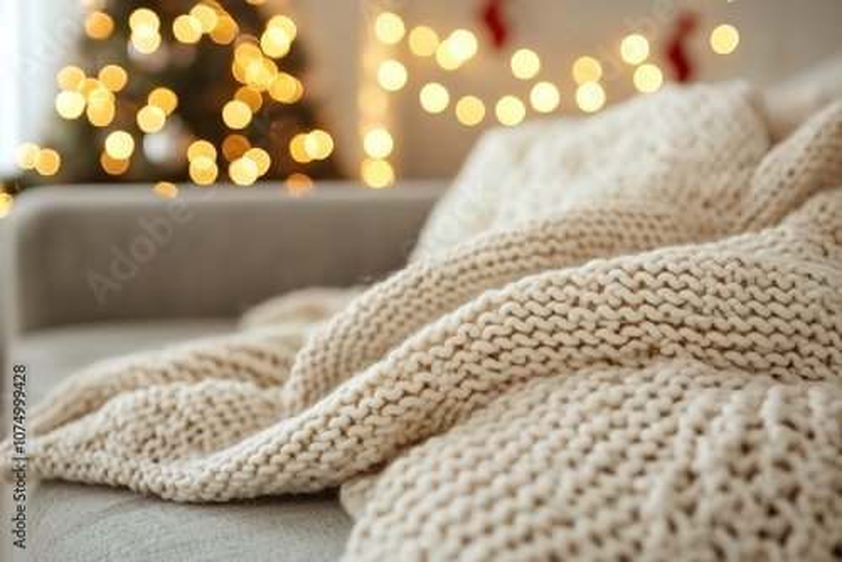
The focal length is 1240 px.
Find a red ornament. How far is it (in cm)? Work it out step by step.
Location: (681, 47)
Edges: (679, 81), (684, 14)
Size in pixels = sqrt((684 - 679)**2 + (81 - 14)**2) = 67 px
Actual size ~ 18.0 cm
Distance from the camera = focal length * actual size / size in pixels = 1240 * 18.0 / 67 = 333.1 cm
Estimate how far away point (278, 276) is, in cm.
287.2
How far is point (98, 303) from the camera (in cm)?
284.1
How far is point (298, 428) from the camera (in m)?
1.801
